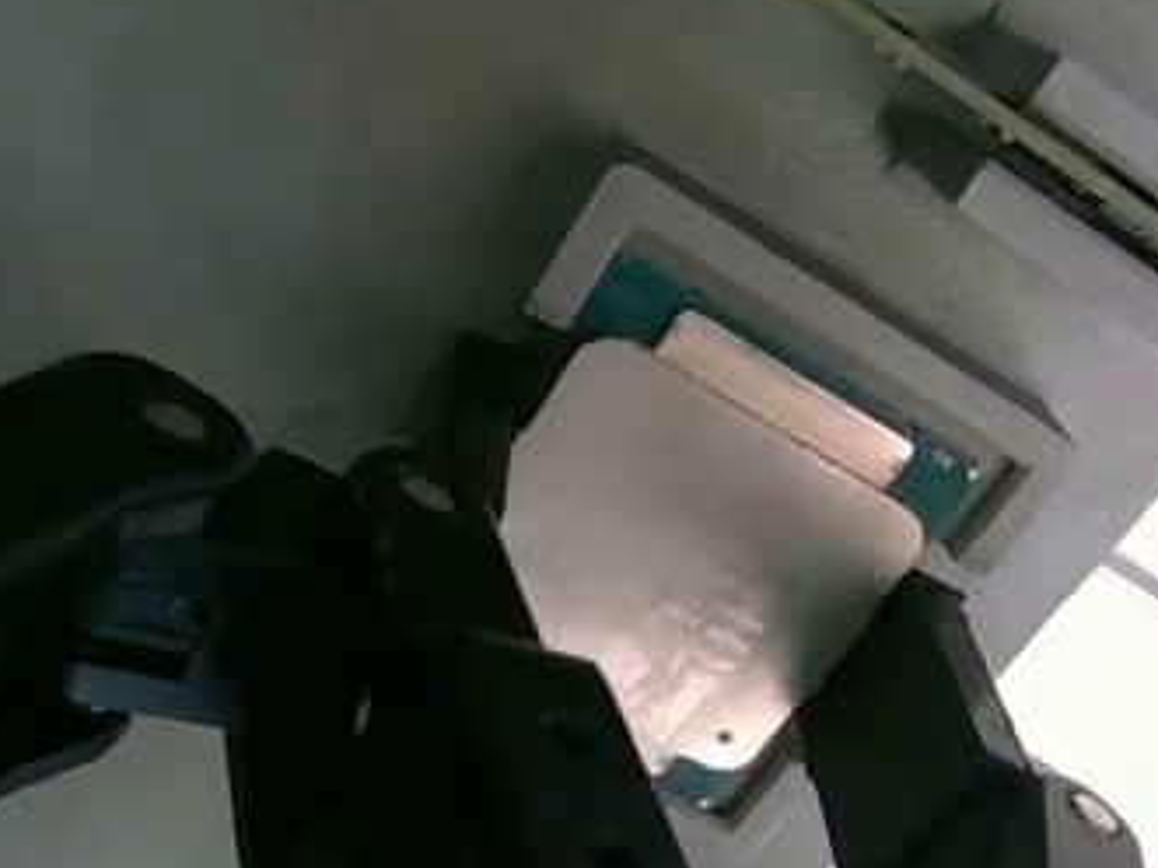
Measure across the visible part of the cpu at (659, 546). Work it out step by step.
True span ≈ 4.3 cm
Opposite edges: (522, 438), (824, 676)
Apparent span = √((824 − 522)² + (676 − 438)²) = 385 px
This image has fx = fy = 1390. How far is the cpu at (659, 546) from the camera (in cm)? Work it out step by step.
Depth = focal length × true span ÷ apparent span = 1390 × 4.3 ÷ 385 = 15.5 cm
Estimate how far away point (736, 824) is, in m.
0.164
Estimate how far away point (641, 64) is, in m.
0.137
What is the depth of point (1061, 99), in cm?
11.8
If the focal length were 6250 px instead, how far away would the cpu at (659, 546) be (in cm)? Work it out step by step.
Depth = focal length × true span ÷ apparent span = 6250 × 4.3 ÷ 385 = 69.8 cm
